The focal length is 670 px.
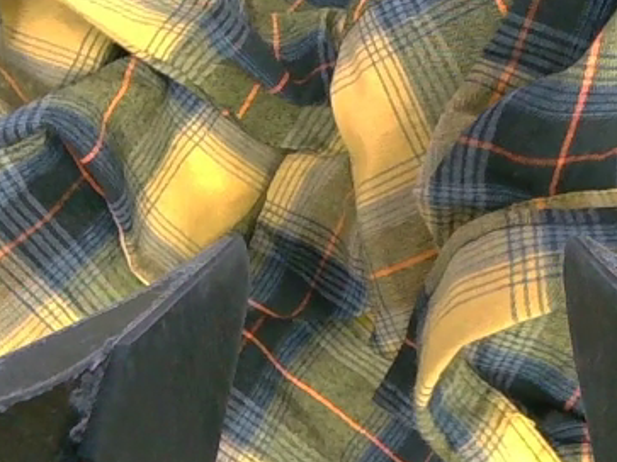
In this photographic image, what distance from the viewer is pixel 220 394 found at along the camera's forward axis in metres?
0.14

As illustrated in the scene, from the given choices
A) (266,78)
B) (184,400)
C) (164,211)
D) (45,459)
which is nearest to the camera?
(45,459)

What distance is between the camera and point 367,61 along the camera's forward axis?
0.735ft

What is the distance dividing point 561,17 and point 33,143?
0.579 ft

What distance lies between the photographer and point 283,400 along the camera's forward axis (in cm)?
30.0

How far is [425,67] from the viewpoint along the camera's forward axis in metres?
0.21

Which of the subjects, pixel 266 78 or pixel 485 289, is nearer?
pixel 485 289

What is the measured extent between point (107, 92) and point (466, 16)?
135 millimetres

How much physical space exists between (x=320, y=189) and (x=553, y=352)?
4.90 inches

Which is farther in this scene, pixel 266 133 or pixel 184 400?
pixel 266 133

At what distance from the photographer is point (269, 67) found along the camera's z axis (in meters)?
0.26

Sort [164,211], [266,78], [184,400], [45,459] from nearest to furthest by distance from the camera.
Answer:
[45,459]
[184,400]
[266,78]
[164,211]

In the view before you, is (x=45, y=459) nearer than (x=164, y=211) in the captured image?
Yes

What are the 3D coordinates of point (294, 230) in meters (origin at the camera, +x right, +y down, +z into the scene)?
(-0.005, -0.001, 0.299)

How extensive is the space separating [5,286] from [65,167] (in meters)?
0.04

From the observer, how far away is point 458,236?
7.46 inches

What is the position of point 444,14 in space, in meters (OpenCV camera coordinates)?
(0.044, -0.071, 0.209)

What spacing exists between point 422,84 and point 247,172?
0.367 feet

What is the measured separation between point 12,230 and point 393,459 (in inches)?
7.18

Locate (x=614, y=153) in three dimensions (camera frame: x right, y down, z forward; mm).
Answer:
(88, -22, 180)

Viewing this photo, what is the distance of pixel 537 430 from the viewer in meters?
0.22

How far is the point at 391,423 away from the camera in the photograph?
30.1 cm

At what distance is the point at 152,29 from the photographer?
253 millimetres
